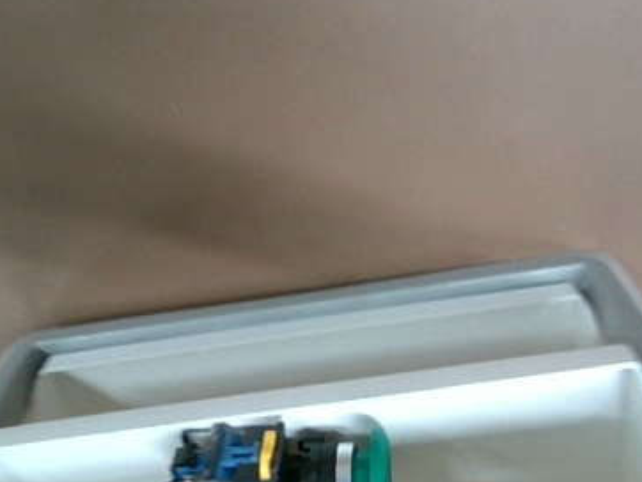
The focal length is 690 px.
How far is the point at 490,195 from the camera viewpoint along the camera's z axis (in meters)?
0.299

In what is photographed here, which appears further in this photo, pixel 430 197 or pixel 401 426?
pixel 430 197

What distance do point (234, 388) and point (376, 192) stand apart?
0.377ft

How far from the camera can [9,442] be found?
0.258 meters

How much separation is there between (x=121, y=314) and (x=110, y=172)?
77mm

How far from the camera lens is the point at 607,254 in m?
0.309

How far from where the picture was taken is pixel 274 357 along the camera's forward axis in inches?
12.39

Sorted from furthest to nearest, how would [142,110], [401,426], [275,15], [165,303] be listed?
[165,303] → [142,110] → [275,15] → [401,426]

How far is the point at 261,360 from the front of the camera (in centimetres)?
31.6

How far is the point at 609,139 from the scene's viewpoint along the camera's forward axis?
28.4cm

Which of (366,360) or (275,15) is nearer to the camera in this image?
(275,15)

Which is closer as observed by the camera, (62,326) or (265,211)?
(265,211)

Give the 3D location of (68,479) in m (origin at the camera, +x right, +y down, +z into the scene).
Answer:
(-0.098, 0.093, 0.263)

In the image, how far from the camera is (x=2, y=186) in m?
0.305

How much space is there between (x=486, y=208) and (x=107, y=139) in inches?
6.50

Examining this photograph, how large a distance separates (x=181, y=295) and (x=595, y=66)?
207 millimetres

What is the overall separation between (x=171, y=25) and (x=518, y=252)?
0.177m

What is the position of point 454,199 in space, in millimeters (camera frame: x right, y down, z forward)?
(58, -18, 300)

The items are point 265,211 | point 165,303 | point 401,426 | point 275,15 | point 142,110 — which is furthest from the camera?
point 165,303

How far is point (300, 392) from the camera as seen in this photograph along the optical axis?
24.8 cm

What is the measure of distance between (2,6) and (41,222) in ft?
0.307

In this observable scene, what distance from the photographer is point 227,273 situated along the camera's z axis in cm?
32.4

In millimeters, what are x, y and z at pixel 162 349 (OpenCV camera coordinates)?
(-74, 51, 320)
